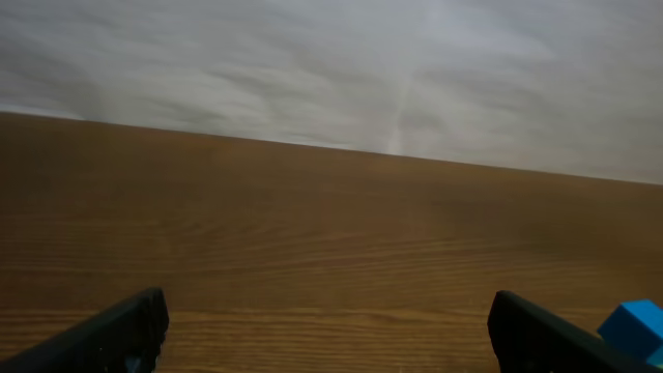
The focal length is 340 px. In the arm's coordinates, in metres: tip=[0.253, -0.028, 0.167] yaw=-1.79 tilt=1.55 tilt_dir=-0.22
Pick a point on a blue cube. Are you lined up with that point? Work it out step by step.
Blue cube: at (632, 330)
Where the gripper would land, going straight down: below the image
Offset right in the image ≈ 0.225 m
Offset up in the image ≈ 0.103 m
Image right, in the arm's axes = (cos(yaw), sin(yaw)) = (cos(-1.79), sin(-1.79)) = (-0.217, -0.976)
Image up, in the arm's axes = (-sin(yaw), cos(yaw)) = (0.976, -0.217)
Move = offset right × image right + offset up × image up = 0.225 × (-0.217, -0.976) + 0.103 × (0.976, -0.217) = (0.052, -0.242) m
New position = tip + move = (0.253, -0.028) + (0.052, -0.242) = (0.305, -0.270) m
Distance to move = √(0.052² + (-0.242)²) = 0.248 m
Lined up (within 0.02 m)? 0.248 ≥ 0.02, so no
